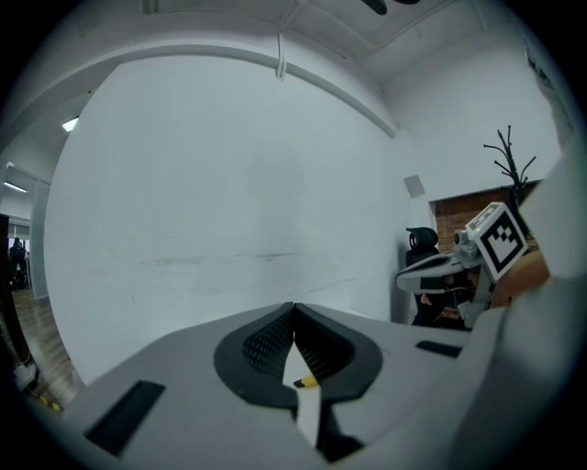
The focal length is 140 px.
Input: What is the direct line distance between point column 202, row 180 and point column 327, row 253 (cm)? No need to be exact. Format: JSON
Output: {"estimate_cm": 55}
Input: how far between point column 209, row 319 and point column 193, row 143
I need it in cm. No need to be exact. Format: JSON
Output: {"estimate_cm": 60}
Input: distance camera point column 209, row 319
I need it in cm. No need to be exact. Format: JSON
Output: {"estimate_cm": 36}
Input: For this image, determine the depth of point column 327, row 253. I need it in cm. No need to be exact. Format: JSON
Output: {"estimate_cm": 58}
